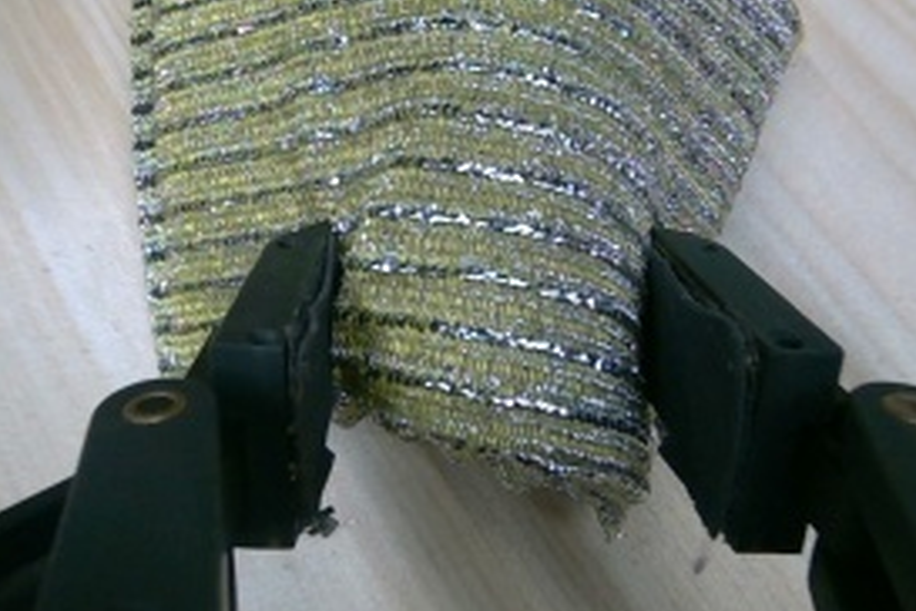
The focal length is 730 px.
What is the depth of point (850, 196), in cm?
13.2
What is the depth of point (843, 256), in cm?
13.0
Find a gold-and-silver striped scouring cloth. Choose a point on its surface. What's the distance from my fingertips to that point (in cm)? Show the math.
Where the fingertips would meet: pixel (482, 280), depth ≈ 11.2 cm
Gold-and-silver striped scouring cloth: pixel (464, 48), depth ≈ 9.4 cm
Forward = object depth − fingertip depth = 9.4 − 11.2 = -1.8 cm
Right of the fingertips ≈ -0.4 cm
Down from the fingertips ≈ -3.1 cm
Total distance = √(forward² + right² + down²) = √((-1.8)² + (-0.4)² + (-3.1)²) = 3.6 cm
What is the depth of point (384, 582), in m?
0.123
